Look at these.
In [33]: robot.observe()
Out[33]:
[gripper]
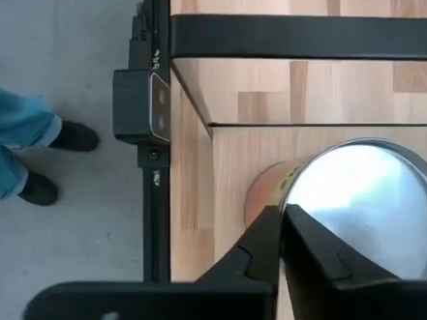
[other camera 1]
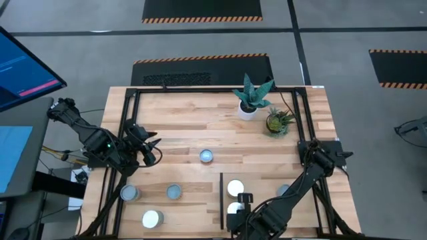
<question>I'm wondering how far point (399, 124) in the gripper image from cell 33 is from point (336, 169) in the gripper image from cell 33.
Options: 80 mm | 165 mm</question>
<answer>165 mm</answer>
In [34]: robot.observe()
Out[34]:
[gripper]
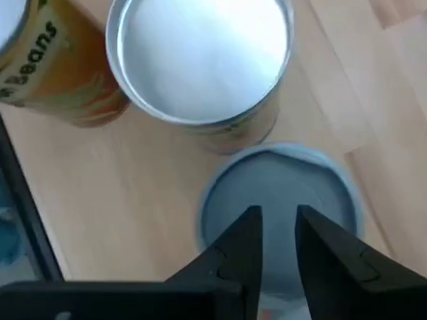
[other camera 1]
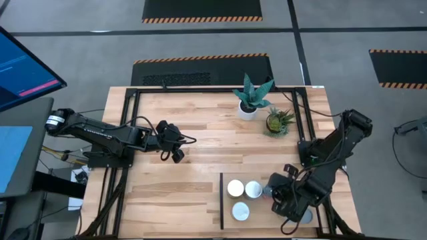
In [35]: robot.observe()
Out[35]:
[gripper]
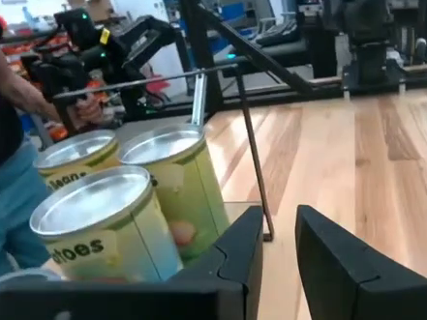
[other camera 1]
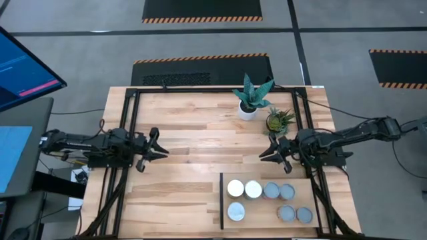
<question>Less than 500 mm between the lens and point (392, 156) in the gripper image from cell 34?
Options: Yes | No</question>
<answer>Yes</answer>
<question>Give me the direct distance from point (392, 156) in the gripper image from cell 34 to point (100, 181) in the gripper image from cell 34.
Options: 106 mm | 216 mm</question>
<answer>216 mm</answer>
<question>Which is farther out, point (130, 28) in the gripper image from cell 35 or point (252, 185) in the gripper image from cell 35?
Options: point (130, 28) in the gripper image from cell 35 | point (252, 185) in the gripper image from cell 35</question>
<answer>point (130, 28) in the gripper image from cell 35</answer>
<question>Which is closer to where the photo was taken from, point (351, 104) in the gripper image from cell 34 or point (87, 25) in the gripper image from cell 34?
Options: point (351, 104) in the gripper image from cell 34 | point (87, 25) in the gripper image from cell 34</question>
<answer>point (87, 25) in the gripper image from cell 34</answer>
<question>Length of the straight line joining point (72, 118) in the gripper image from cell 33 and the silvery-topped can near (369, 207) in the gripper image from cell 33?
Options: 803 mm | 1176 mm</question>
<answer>1176 mm</answer>
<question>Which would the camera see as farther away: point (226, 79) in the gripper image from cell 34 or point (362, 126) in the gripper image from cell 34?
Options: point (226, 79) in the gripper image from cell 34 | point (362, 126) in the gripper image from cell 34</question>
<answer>point (362, 126) in the gripper image from cell 34</answer>
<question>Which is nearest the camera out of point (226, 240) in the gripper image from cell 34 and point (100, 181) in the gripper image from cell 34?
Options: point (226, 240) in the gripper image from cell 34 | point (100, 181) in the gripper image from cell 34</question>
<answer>point (226, 240) in the gripper image from cell 34</answer>
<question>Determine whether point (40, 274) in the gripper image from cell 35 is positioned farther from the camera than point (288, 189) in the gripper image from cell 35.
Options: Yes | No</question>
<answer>No</answer>
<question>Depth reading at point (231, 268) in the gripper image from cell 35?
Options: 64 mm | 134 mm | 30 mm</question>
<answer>64 mm</answer>
